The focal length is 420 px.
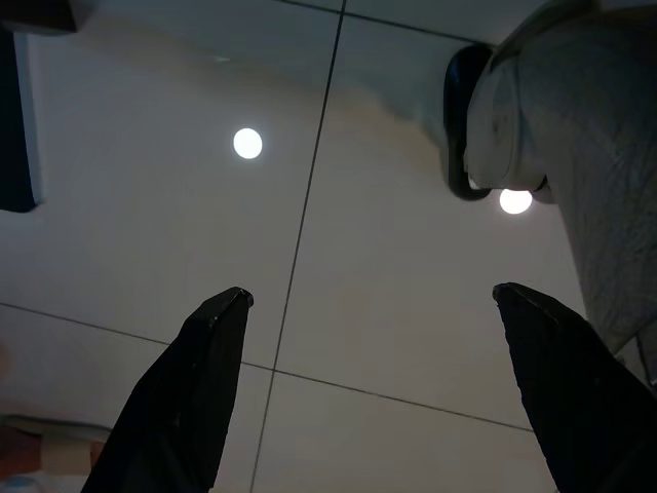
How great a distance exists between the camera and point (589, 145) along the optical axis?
123mm

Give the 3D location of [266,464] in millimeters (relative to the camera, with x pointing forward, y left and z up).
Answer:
(795, 126, -419)

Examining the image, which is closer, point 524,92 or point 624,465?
point 624,465

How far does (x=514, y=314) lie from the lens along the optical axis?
0.332 feet

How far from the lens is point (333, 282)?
2.096 feet

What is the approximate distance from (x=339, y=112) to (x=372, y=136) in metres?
0.053

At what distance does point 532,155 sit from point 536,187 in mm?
29

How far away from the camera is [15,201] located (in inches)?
24.83

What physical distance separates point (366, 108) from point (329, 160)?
84 mm

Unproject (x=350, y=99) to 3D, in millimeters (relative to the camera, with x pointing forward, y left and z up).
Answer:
(535, -23, 188)

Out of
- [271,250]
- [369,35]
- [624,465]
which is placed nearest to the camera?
[624,465]

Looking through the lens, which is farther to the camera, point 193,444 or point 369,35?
point 369,35

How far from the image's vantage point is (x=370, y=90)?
1.735 ft

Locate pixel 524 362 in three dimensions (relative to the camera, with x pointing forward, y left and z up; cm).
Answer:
(9.7, -4.5, -2.7)

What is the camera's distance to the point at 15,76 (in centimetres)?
55.4

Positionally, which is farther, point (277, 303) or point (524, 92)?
point (277, 303)

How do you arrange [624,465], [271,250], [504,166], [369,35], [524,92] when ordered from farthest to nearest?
[271,250], [369,35], [504,166], [524,92], [624,465]

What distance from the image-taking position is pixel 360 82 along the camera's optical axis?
0.526 meters

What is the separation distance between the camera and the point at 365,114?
0.540 m

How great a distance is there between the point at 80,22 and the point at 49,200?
26.2 cm

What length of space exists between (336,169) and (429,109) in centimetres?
14.4

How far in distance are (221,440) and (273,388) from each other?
2.226ft

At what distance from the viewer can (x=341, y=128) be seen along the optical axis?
55.0 cm
